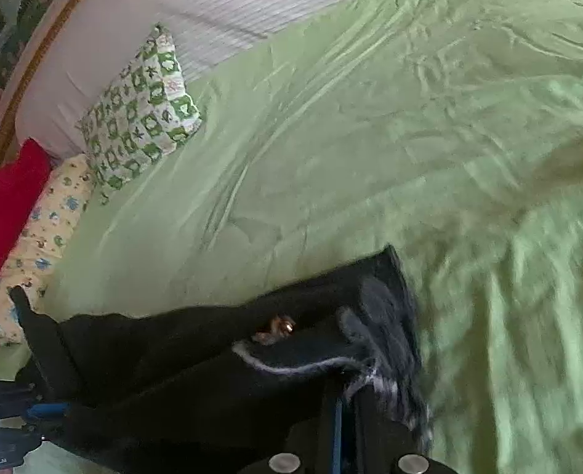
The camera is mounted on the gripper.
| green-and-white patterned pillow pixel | column 140, row 111 |
